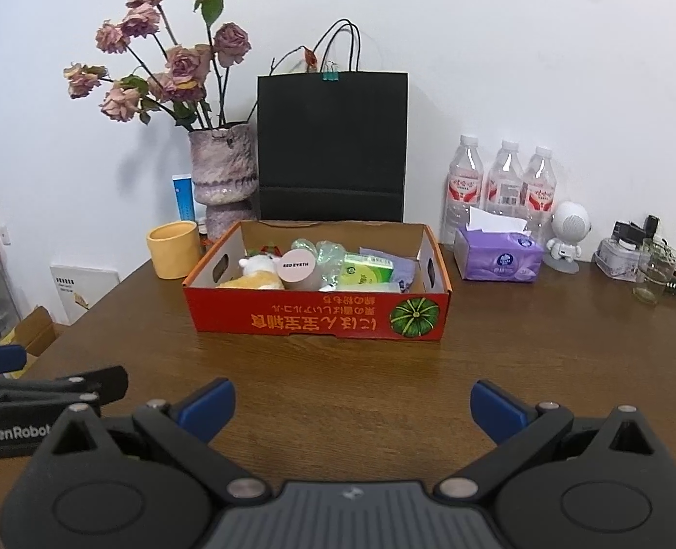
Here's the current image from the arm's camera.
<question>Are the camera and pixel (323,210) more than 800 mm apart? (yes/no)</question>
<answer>no</answer>
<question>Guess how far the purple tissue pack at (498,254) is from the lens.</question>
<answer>538 mm</answer>
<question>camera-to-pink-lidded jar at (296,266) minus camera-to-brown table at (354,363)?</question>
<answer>89 mm</answer>
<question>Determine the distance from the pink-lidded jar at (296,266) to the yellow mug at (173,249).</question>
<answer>239 mm</answer>
